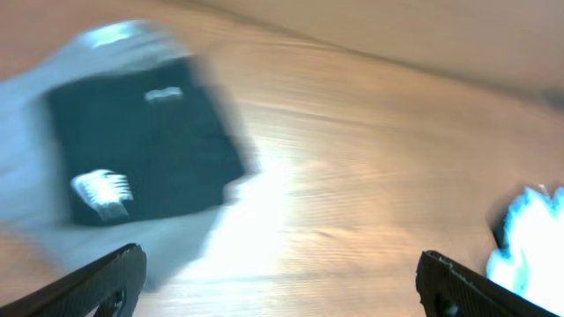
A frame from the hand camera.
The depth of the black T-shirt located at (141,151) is 0.30 metres.
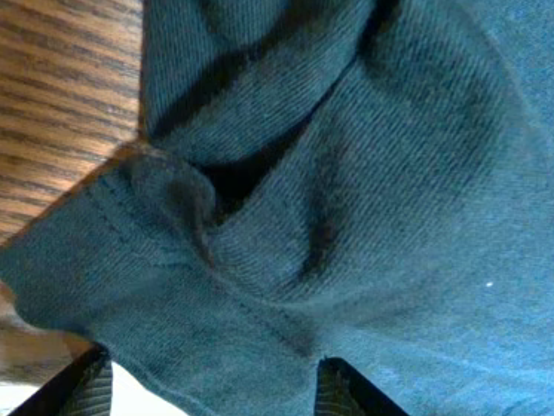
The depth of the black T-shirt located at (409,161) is 0.08 metres.
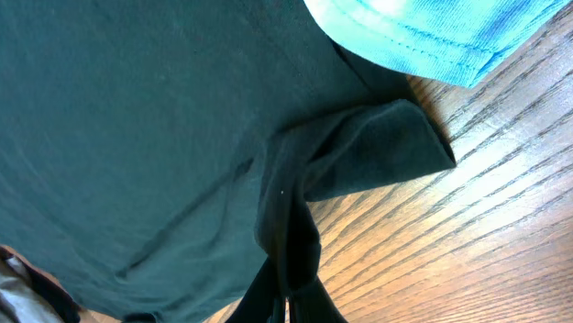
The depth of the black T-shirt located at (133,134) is 0.19 metres.
